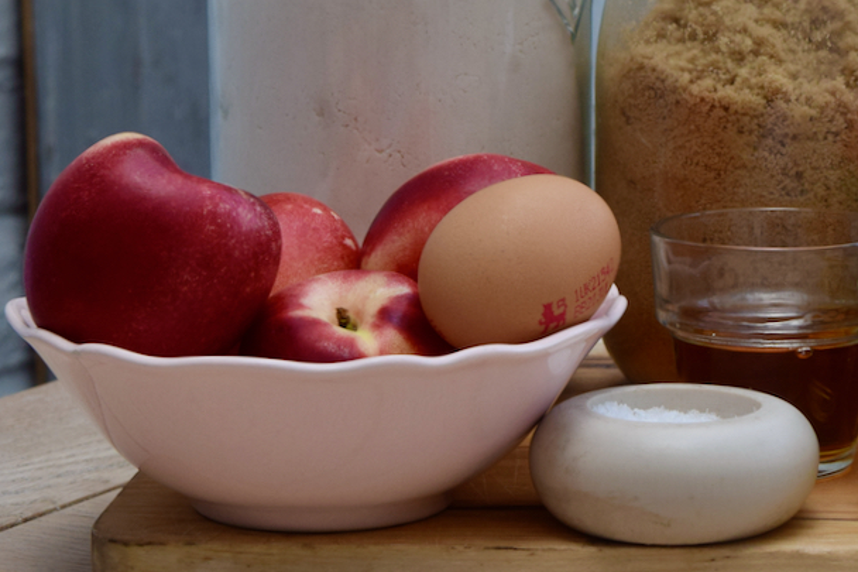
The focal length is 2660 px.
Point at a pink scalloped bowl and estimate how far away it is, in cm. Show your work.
Position in the image: (316, 421)
Edges: (99, 425), (544, 415)
Span in pixels = sqrt((544 - 99)^2 + (425 - 415)^2) = 445 px
Actual span ≈ 11.2 cm
Distance = focal length * actual span / span in pixels = 2660 * 11.2 / 445 = 66.9 cm
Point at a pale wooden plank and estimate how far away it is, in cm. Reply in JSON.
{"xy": [798, 554], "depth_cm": 68.2}
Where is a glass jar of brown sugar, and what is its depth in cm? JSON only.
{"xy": [769, 17], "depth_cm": 75.7}
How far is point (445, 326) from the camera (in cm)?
67.8
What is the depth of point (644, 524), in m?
0.681
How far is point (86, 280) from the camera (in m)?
0.660
